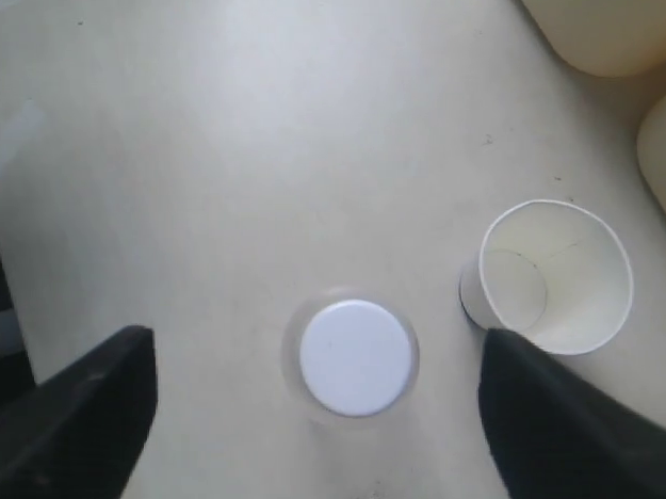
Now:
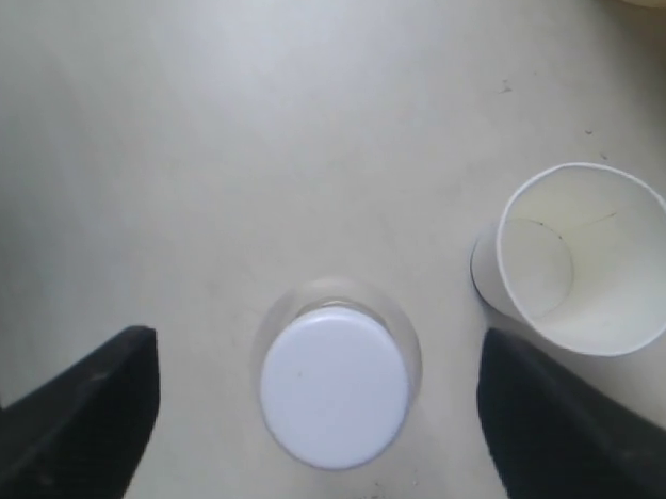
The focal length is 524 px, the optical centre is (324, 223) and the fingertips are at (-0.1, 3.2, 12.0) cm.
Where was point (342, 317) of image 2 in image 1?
[362, 304]
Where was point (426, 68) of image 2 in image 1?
[419, 123]
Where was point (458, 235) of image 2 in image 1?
[448, 264]
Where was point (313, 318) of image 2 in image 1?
[340, 304]
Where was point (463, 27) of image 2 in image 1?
[450, 89]
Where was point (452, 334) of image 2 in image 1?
[444, 350]
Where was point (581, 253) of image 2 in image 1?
[553, 278]
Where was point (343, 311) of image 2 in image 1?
[362, 302]
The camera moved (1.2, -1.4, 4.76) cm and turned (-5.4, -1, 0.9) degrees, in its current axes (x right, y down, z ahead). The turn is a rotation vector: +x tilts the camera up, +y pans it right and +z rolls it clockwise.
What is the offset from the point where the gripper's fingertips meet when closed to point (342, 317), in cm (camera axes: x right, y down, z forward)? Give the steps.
Same point in image 1: (362, 304)
Lens distortion: small
Corrected for the turn = (362, 304) rotated by (5.4, 1, -0.9) degrees = (372, 253)
Parallax in y = 253 − 317 = -64 px
Pixels from centre = 253 − 223 = 30 px
Depth = (focal length × move down − pixels from centre × move ahead) ÷ parallax = (524 × (-1.4) − 30 × 4.76) ÷ (-64) = (-733.6 − 142.8) ÷ (-64) = -876.4 ÷ (-64) = 13.7 cm
Right of the camera = (x − centre x) × depth ÷ focal length = (342 − 324) × 13.7 ÷ 524 = 0.5 cm
Down from the camera = (y − centre y) × depth ÷ focal length = (317 − 223) × 13.7 ÷ 524 = 2.5 cm
Offset = (right, down, depth) − fingertips = (0.5, 2.5, 13.7) − (-0.1, 3.2, 12.0) = (0.6, -0.7, 1.7) cm
Would the fingertips close on that exact spot? no
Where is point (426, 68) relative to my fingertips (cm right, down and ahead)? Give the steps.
Same point in image 1: (419, 123)
Lens distortion: small
Corrected for the turn = (419, 123) rotated by (5.4, 1, -0.9) degrees = (429, 69)
Parallax in x = 429 − 426 = 3 px, too small to triangulate
Estimated depth ≈ 30.9 cm
Right of the camera = (x − centre x) × depth ÷ focal length = (426 − 324) × 30.9 ÷ 524 = 6.0 cm
Down from the camera = (y − centre y) × depth ÷ focal length = (68 − 223) × 30.9 ÷ 524 = -9.1 cm
Offset = (right, down, depth) − fingertips = (6.0, -9.1, 30.9) − (-0.1, 3.2, 12.0) = (6.1, -12.3, 18.9) cm
Would the fingertips close on that exact spot? no
